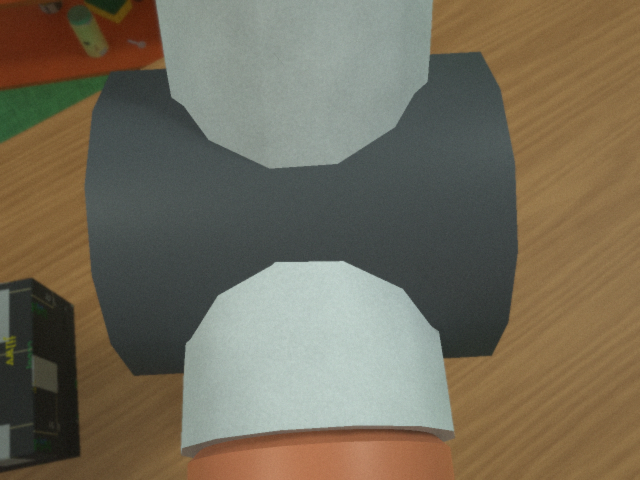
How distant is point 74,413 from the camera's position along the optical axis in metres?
0.443

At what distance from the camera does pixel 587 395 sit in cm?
45.0

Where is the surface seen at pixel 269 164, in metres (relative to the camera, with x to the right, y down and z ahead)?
(-0.012, -0.018, 0.144)

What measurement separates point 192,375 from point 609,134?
1.622ft

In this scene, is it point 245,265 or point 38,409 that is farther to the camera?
point 38,409

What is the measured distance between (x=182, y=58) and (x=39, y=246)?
41.3cm

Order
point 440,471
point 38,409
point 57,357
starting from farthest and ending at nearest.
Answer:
point 57,357, point 38,409, point 440,471

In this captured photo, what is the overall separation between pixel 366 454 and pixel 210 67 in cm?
9.3

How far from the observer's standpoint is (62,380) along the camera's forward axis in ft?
1.418

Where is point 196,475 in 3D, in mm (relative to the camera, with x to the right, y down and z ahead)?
(-29, 55, 141)

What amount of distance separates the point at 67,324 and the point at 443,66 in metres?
0.391

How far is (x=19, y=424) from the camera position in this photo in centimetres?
37.8

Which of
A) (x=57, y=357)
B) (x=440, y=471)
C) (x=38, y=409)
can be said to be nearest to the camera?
(x=440, y=471)

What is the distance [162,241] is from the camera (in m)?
0.144

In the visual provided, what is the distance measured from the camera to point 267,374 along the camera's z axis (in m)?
0.134

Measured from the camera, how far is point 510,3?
1.923 feet

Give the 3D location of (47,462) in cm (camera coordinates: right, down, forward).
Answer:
(-19.6, 16.0, 43.2)

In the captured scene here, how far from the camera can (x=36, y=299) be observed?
414mm

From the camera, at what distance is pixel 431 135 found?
0.147m

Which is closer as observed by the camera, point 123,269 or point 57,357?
point 123,269

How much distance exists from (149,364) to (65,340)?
0.322m

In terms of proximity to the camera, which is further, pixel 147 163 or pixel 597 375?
pixel 597 375

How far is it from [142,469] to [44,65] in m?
1.529
